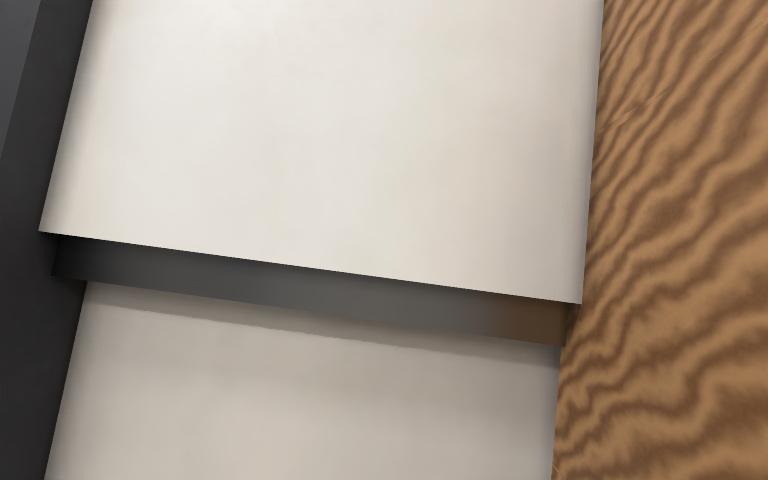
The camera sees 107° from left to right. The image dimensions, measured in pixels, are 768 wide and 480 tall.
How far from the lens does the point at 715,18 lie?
283 millimetres

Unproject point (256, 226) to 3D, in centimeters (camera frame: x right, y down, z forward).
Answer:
(-19.4, -2.1, 43.6)

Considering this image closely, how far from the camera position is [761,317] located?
0.219 metres

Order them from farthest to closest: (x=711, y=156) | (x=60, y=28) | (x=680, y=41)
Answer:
1. (x=60, y=28)
2. (x=680, y=41)
3. (x=711, y=156)

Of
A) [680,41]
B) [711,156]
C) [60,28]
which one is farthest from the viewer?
[60,28]

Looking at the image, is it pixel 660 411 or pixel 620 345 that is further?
pixel 620 345

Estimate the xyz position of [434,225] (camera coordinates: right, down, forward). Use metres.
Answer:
(0.076, -0.022, 0.433)

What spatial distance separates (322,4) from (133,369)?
706 mm

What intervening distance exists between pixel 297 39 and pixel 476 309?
0.519 meters

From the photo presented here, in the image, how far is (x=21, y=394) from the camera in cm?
44.7

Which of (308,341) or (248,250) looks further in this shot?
(308,341)

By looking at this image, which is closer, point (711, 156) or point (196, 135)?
point (711, 156)

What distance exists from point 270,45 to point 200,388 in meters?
0.594

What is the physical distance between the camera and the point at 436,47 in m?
0.458

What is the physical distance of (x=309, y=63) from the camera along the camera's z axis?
0.458 m

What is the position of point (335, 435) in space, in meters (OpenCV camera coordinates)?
(-0.084, 0.337, 0.494)

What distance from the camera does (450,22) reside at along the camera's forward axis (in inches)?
18.15

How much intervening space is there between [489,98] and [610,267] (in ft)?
0.980

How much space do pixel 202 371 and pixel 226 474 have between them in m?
0.178

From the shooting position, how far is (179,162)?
1.467ft

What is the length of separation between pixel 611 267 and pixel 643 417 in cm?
16.9

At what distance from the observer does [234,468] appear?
19.35 inches

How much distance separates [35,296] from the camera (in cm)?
44.8
